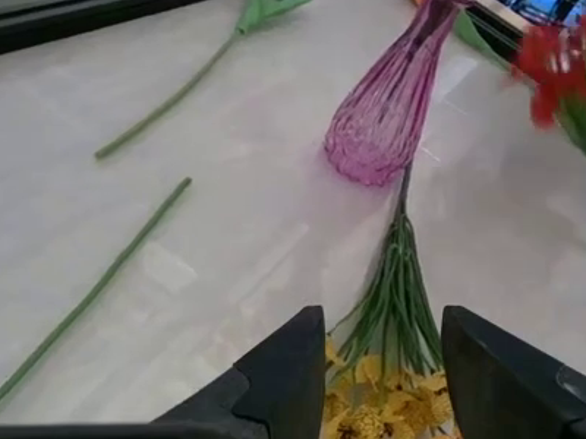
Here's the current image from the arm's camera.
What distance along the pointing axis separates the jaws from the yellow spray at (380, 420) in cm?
7.0 centimetres
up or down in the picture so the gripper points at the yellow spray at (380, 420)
down
